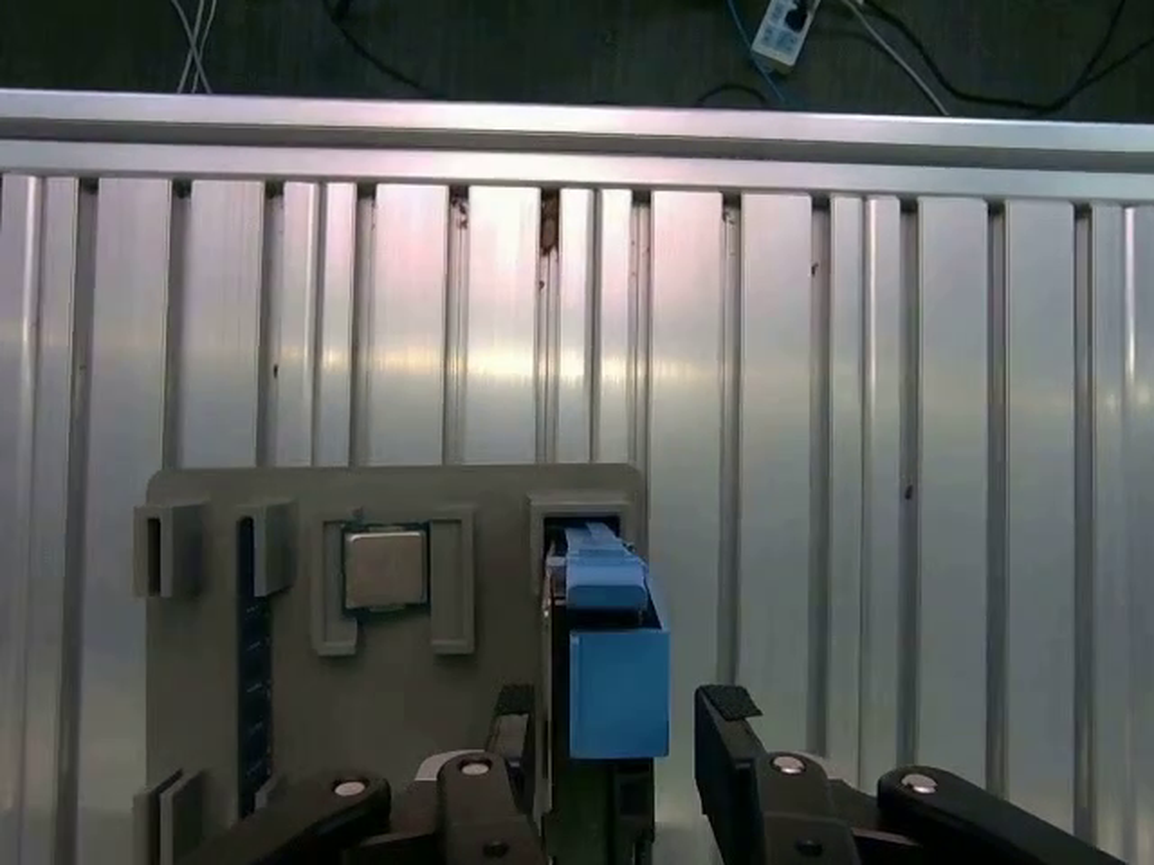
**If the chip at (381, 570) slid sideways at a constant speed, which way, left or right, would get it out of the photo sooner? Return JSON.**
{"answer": "left"}

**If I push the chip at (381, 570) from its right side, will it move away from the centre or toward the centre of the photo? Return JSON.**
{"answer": "away from the centre"}

